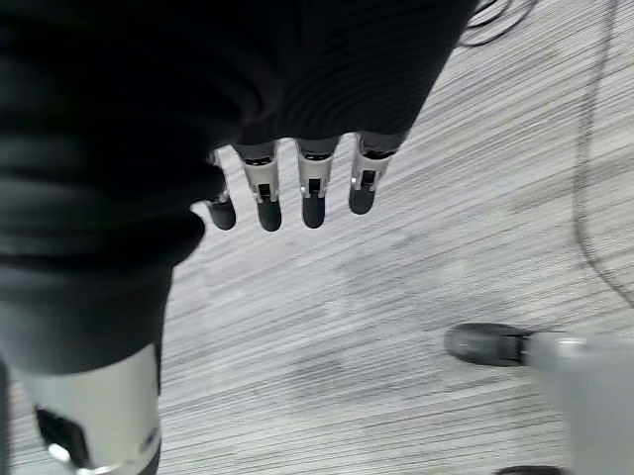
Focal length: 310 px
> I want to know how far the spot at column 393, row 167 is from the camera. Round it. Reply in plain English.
About 0.69 metres.
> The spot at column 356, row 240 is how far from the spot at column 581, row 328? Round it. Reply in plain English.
About 0.41 metres, straight-line.
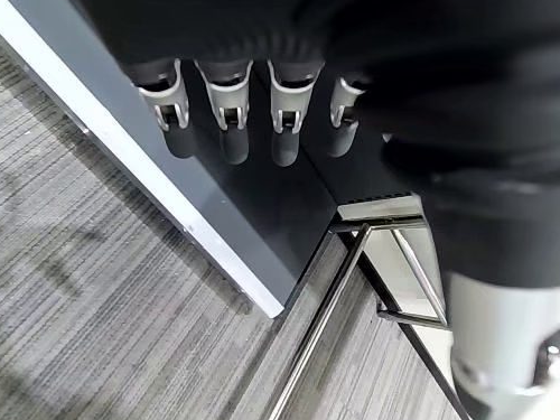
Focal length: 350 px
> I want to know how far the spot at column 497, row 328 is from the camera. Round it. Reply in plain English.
About 0.06 metres.
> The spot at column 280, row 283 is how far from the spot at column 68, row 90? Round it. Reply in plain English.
About 0.48 metres, straight-line.
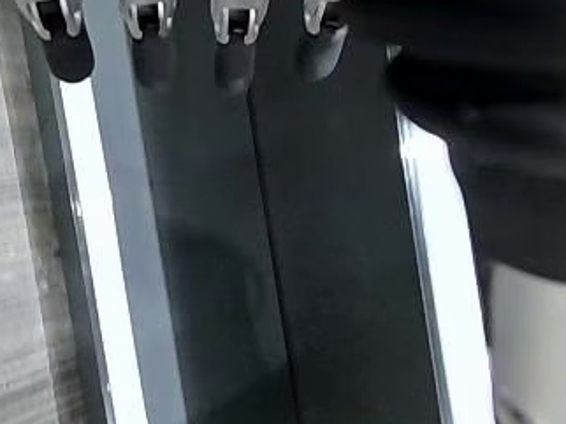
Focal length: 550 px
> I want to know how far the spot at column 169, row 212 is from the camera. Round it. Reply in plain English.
About 0.71 metres.
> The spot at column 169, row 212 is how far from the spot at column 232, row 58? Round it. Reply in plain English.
About 0.55 metres, straight-line.
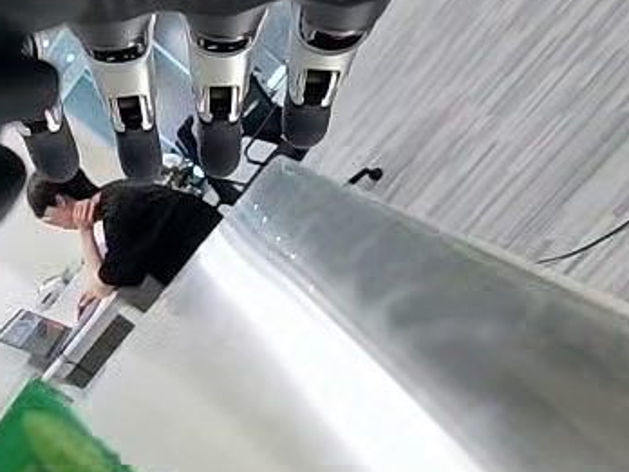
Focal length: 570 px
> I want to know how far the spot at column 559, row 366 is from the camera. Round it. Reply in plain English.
About 0.16 metres.
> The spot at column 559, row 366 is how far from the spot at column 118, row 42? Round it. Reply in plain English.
About 0.14 metres, straight-line.
